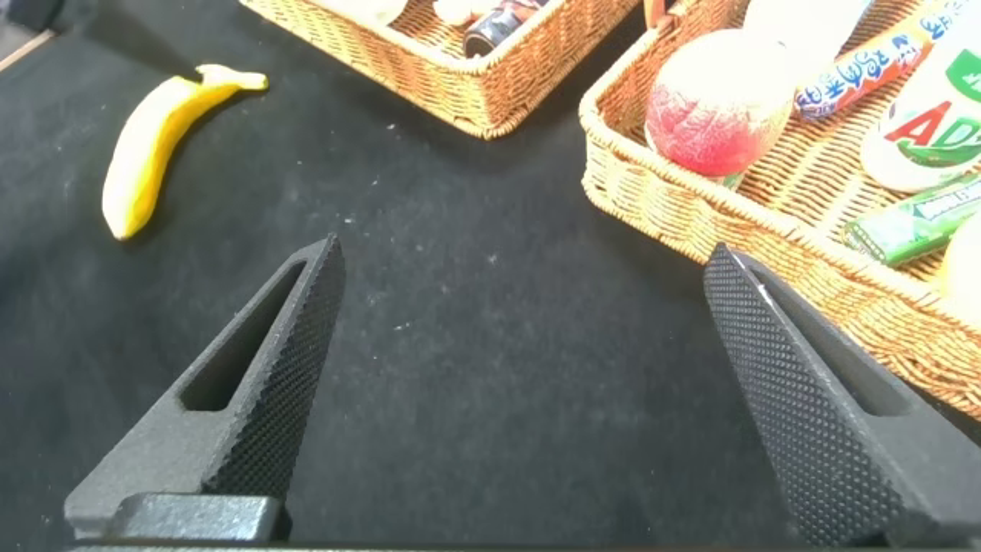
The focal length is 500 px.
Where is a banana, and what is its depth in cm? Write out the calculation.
Location: (154, 144)
Edges: (103, 208), (228, 67)
Size in the image = sqrt((228 - 103)^2 + (208 - 67)^2) = 188 px
Actual size: about 16.3 cm
Depth = focal length * actual size / size in the image = 500 * 16.3 / 188 = 43.4 cm
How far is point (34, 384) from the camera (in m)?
0.352
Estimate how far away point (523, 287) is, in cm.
31.4
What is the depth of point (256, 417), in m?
0.083
